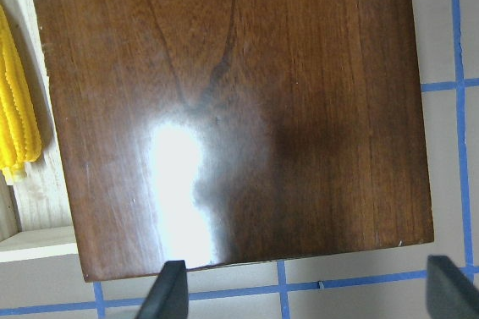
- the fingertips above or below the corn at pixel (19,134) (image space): below
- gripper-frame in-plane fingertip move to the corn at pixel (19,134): 23 cm left, 3 cm up
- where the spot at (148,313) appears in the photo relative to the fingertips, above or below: below
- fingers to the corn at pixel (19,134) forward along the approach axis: 18 cm
